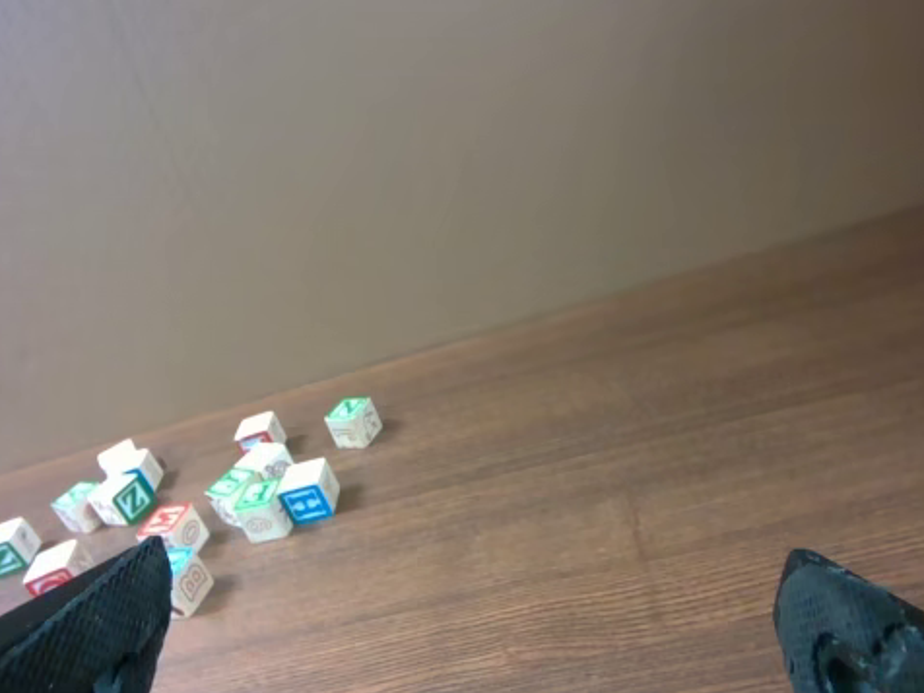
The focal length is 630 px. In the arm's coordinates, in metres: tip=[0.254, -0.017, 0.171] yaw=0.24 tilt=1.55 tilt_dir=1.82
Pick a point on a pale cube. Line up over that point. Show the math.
Pale cube: pixel (193, 579)
Going straight down, the gripper lands: below the picture
Error right in the picture ≈ -0.235 m
Error up in the picture ≈ 0.220 m
Picture right, in the arm's axes = (cos(yaw), sin(yaw)) = (cos(0.24), sin(0.24)) = (0.971, 0.238)
Picture up, in the arm's axes = (-sin(yaw), cos(yaw)) = (-0.238, 0.971)
Move = error right * picture right + error up * picture up = -0.235 * (0.971, 0.238) + 0.220 * (-0.238, 0.971) = (-0.281, 0.158) m
Goal = tip + move = (0.254, -0.017) + (-0.281, 0.158) = (-0.027, 0.141) m
Distance to move = sqrt((-0.281)^2 + 0.158^2) = 0.322 m
Lined up to begin with (within 0.02 m)? 0.322 >= 0.02, so no
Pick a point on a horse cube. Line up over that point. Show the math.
Horse cube: pixel (352, 420)
Going straight down, the gripper lands: below the picture
Error right in the picture ≈ -0.148 m
Error up in the picture ≈ 0.352 m
Picture right, in the arm's axes = (cos(yaw), sin(yaw)) = (cos(0.24), sin(0.24)) = (0.971, 0.238)
Picture up, in the arm's axes = (-sin(yaw), cos(yaw)) = (-0.238, 0.971)
Move = error right * picture right + error up * picture up = -0.148 * (0.971, 0.238) + 0.352 * (-0.238, 0.971) = (-0.227, 0.307) m
Goal = tip + move = (0.254, -0.017) + (-0.227, 0.307) = (0.027, 0.290) m
Distance to move = sqrt((-0.227)^2 + 0.307^2) = 0.382 m
Lined up to begin with (within 0.02 m)? 0.382 >= 0.02, so no
